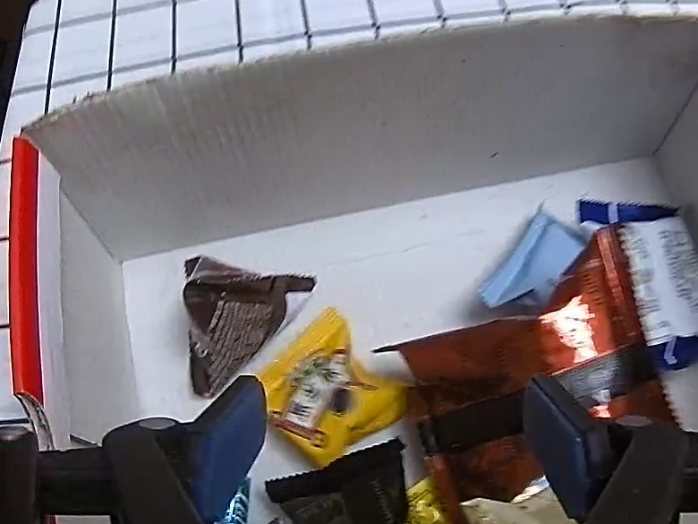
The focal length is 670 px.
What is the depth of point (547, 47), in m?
0.24
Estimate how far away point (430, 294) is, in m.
0.30
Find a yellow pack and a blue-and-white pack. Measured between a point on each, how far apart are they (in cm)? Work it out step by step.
Yellow pack: at (325, 402), depth ≈ 25.2 cm
Blue-and-white pack: at (683, 326), depth ≈ 26.8 cm
Offset across the image ≈ 15.3 cm
Depth offset = 26.8 - 25.2 = 1.6 cm
Total distance = √(offset across the image² + depth offset²) = √(15.3² + 1.6²) = 15.4 cm
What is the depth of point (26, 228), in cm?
19.2
